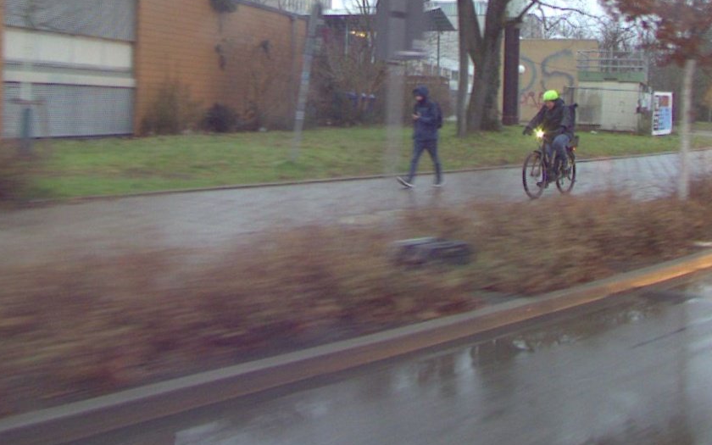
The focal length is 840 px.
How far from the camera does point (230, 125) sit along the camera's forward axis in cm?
2893

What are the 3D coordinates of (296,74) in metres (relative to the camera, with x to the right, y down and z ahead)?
(-2.24, -5.26, 30.65)

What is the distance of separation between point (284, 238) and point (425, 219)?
1921mm

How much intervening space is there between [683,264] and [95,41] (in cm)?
1889

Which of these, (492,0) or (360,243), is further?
(492,0)

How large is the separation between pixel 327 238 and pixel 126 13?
20.0 meters

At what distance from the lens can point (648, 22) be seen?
1125 cm

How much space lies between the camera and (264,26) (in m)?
32.8

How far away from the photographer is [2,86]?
775 inches

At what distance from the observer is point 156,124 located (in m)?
25.6

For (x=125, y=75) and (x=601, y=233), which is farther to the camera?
(x=125, y=75)

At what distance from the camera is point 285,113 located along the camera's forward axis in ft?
100

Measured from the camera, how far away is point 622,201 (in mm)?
9396

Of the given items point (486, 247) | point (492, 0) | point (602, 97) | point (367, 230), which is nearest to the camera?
point (367, 230)

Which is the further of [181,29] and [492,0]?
[181,29]

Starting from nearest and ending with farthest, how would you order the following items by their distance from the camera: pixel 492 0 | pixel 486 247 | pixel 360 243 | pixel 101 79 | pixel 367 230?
pixel 367 230 → pixel 360 243 → pixel 486 247 → pixel 492 0 → pixel 101 79

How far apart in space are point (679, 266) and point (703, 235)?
2.00m

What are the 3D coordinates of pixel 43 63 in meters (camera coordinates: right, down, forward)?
(-8.29, -4.01, 21.35)

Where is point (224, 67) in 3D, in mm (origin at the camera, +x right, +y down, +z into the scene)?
(-4804, -5416, 30003)

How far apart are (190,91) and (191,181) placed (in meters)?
16.2

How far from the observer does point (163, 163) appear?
46.7 feet

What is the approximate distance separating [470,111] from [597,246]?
16.8 meters

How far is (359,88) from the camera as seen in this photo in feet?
117
